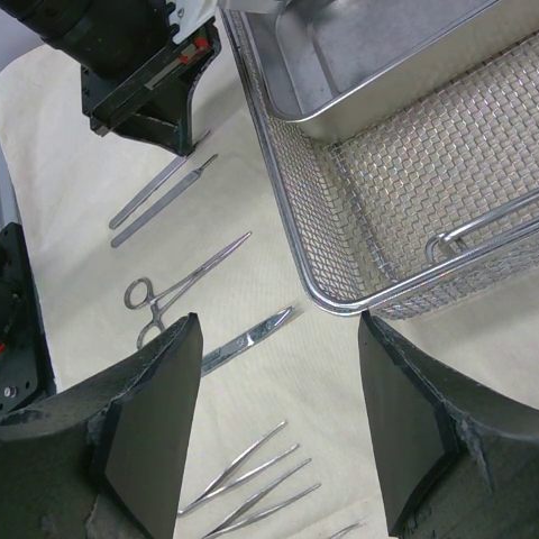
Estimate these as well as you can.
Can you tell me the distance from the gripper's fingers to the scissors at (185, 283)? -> 229 millimetres in a straight line.
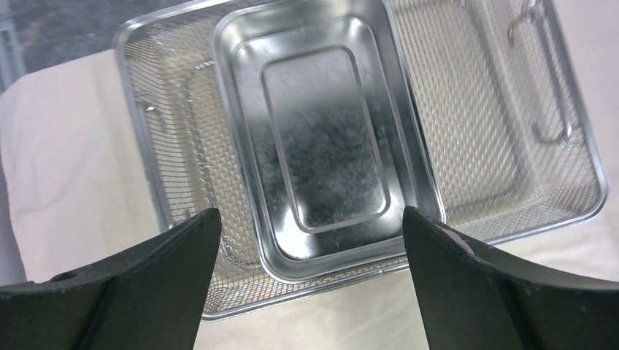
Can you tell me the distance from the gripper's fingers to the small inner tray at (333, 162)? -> 159 millimetres in a straight line.
